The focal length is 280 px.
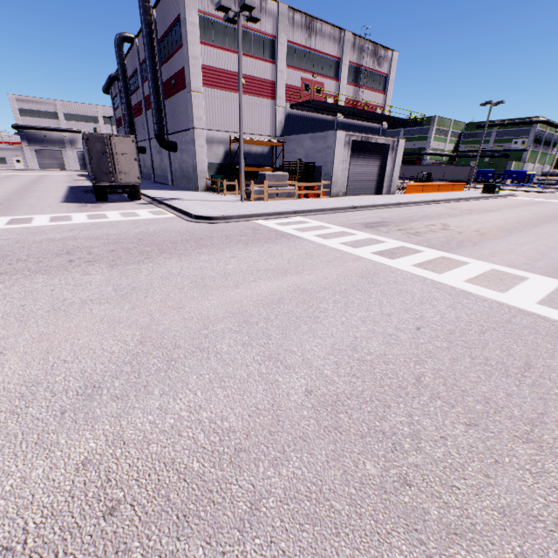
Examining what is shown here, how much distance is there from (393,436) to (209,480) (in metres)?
1.80

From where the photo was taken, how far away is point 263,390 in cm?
334

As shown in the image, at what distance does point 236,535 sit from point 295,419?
1.12 meters

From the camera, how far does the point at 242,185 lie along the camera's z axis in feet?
59.2

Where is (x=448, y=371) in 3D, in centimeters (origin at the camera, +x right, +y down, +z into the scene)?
(228, 125, 375)

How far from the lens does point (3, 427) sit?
9.10 feet

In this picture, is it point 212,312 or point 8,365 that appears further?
point 212,312

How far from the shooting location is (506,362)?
3.97 metres

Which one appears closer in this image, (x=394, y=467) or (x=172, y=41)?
(x=394, y=467)

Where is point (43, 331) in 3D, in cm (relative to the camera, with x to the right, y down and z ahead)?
(-367, 82, 434)

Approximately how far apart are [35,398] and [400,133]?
9070cm

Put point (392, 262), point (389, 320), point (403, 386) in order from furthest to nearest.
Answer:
point (392, 262)
point (389, 320)
point (403, 386)

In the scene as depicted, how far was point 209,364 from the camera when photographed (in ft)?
12.3

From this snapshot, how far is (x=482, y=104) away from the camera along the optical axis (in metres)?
33.5

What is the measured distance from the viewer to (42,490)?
88.9 inches

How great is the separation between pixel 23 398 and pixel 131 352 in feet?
3.81

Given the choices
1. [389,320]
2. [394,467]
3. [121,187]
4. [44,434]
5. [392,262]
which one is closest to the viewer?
[394,467]

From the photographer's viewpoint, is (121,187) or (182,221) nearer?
(182,221)

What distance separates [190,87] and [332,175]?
42.1 ft

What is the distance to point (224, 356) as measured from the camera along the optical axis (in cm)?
391

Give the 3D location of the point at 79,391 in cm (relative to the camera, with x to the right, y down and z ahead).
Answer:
(-232, 130, 324)

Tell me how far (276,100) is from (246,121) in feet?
12.1

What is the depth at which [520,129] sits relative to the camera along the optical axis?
68000 mm
